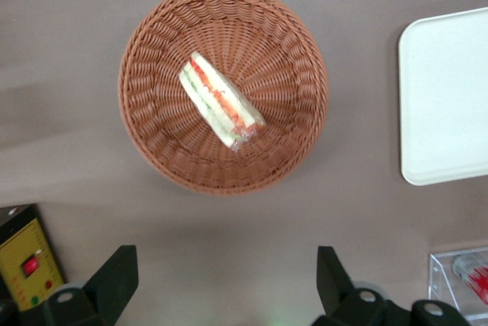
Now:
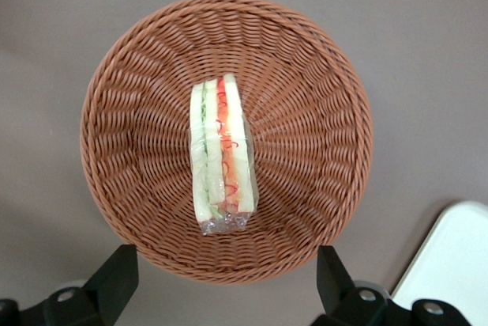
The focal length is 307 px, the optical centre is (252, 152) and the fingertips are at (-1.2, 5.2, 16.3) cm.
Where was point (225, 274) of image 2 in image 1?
[262, 181]
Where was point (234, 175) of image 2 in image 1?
[232, 109]
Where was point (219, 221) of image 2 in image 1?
[240, 139]
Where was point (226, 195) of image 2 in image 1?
[234, 123]
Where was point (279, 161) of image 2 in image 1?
[265, 96]
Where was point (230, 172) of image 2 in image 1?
[229, 109]
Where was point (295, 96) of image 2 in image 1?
[260, 47]
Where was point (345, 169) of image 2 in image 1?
[311, 88]
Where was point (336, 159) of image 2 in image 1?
[304, 82]
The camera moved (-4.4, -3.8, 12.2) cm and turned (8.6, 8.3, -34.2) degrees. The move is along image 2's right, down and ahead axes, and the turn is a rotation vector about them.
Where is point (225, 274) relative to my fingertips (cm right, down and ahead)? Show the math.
In image 1: (262, 181)
Lens distortion: small
With the camera's turn undone = (262, 181) rotated by (-8.6, -8.3, 34.2) degrees = (187, 214)
Disparity in y = 214 - 274 = -60 px
Pixels from centre = 214 - 152 = 62 px
Depth = (focal length · move down - pixels from centre · move ahead) / disparity = (307 · (-3.8) - 62 · 12.2) / (-60) = (-1166.6 - 756.4) / (-60) = -1923 / (-60) = 32.0 cm
Right of the camera = (x - centre x) · depth / focal length = (225 - 252) · 32.0 / 307 = -2.8 cm
Down from the camera = (y - centre y) · depth / focal length = (274 - 152) · 32.0 / 307 = 12.7 cm
From the fingertips = (right, down, depth) - fingertips = (-2.8, 12.7, 32.0) - (-1.2, 5.2, 16.3) = (-1.6, 7.5, 15.7) cm
Would the fingertips close on that exact spot? no
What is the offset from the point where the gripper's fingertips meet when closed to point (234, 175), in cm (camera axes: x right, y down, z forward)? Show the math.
In image 1: (232, 109)
Lens distortion: small
With the camera's turn undone = (232, 109) rotated by (-8.6, -8.3, 34.2) degrees = (204, 136)
Disparity in y = 136 - 175 = -39 px
Pixels from centre = 136 - 152 = -16 px
Depth = (focal length · move down - pixels from centre · move ahead) / disparity = (307 · (-3.8) - (-16) · 12.2) / (-39) = (-1166.6 - (-195.2)) / (-39) = -971.4 / (-39) = 24.9 cm
Right of the camera = (x - centre x) · depth / focal length = (234 - 252) · 24.9 / 307 = -1.5 cm
Down from the camera = (y - centre y) · depth / focal length = (175 - 152) · 24.9 / 307 = 1.9 cm
From the fingertips = (right, down, depth) - fingertips = (-1.5, 1.9, 24.9) - (-1.2, 5.2, 16.3) = (-0.3, -3.3, 8.6) cm
Would the fingertips close on that exact spot? no
